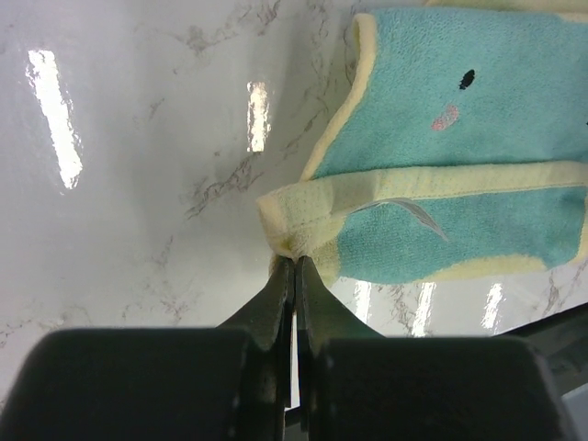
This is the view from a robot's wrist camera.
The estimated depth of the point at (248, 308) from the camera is 4 inches.
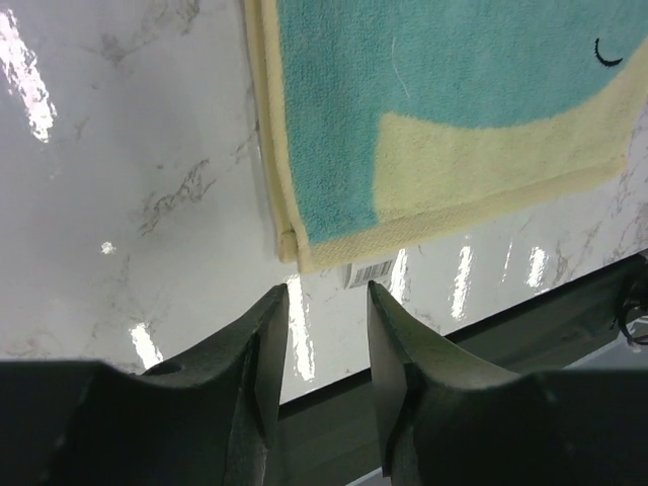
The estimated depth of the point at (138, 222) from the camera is 6 inches.
